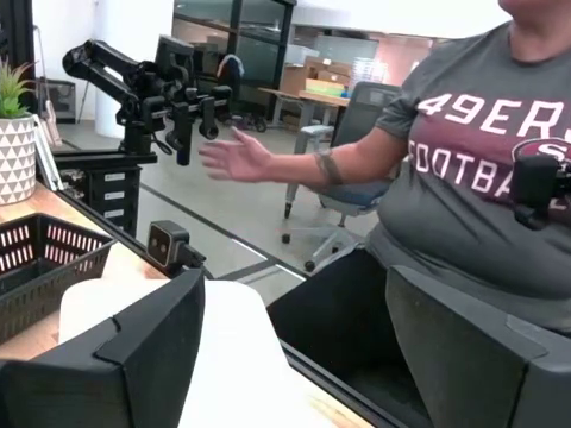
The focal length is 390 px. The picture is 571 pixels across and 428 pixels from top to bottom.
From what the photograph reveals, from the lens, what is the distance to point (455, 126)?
1.729ft

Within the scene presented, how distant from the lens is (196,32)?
4.630 m

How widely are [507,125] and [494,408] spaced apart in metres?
0.500

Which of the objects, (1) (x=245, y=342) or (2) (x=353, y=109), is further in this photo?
(2) (x=353, y=109)

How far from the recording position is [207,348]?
10.37 inches

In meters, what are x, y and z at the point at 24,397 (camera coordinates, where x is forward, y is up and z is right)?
(0.037, -0.019, -0.027)

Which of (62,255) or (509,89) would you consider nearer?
(62,255)

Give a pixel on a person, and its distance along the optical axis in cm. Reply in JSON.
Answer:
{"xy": [494, 178], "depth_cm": 49.0}

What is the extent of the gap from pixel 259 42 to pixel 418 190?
467.6cm

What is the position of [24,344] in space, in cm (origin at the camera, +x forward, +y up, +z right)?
(30.6, -11.0, -22.0)

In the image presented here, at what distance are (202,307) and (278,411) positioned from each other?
131 millimetres

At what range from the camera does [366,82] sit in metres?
2.507

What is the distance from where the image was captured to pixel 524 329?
6.9 centimetres

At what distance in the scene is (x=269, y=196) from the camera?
3736mm

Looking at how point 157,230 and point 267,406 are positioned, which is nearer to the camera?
point 267,406

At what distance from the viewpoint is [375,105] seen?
97.72 inches

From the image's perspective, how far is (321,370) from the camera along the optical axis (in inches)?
14.79

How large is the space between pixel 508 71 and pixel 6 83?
2.313 feet
